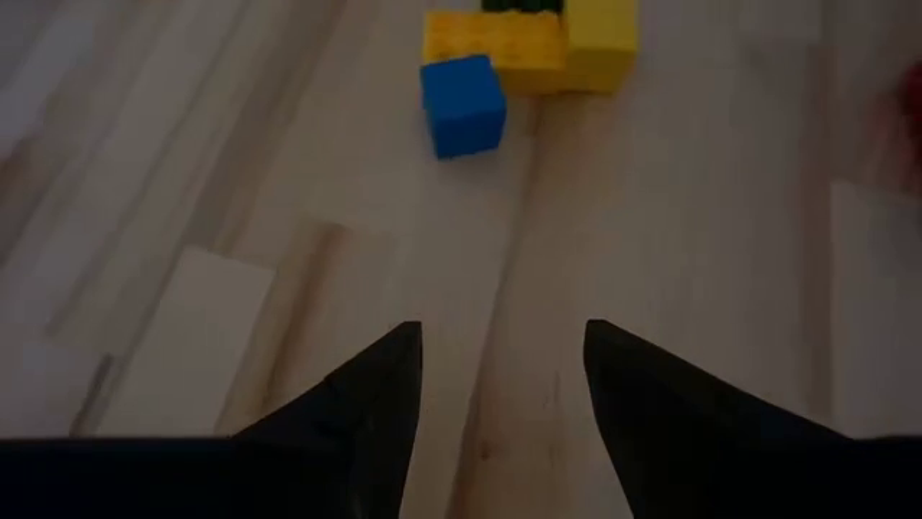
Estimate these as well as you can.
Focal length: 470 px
Query: In the gripper frame, what is the left/right and up/down move toward the blue cube at (461,105)? No need to be exact.
Result: 11 millimeters to the left / 51 millimeters up
Query: Suppose you drive the end effector forward by 180 millimeters. Would you still come up short of the blue cube at (461,105)? Return a boolean.
Result: false
